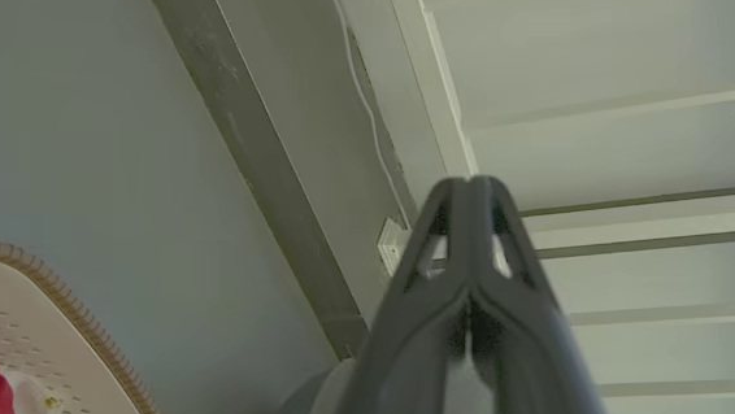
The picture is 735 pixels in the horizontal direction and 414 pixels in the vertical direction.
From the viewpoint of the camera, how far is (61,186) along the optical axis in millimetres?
588

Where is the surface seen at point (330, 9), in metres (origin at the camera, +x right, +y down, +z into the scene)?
(-0.055, -0.296, 0.943)

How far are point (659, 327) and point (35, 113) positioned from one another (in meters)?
0.975

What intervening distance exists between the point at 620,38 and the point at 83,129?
70.6cm

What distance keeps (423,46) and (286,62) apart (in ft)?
0.578

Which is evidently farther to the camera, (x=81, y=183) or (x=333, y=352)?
(x=333, y=352)

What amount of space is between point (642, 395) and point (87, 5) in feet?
3.427

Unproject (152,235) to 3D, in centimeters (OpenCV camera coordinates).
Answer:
(-21.9, 2.8, 68.5)

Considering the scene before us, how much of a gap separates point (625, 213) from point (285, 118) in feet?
1.659

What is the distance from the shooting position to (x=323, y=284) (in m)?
0.918

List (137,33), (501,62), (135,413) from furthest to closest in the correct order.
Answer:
(501,62)
(137,33)
(135,413)

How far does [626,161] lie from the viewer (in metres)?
0.950

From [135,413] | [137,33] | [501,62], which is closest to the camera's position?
[135,413]

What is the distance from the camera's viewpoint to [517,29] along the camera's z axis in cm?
91.6

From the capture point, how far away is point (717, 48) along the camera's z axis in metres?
0.845

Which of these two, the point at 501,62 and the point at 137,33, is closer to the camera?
the point at 137,33

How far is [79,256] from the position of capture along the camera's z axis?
0.601 metres

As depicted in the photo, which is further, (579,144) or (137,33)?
(579,144)

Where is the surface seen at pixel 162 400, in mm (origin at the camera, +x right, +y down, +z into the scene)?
(-203, 193, 676)

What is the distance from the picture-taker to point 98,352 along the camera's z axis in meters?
0.444

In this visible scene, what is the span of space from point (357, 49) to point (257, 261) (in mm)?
389

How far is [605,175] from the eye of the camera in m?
0.974

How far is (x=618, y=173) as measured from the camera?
0.964m
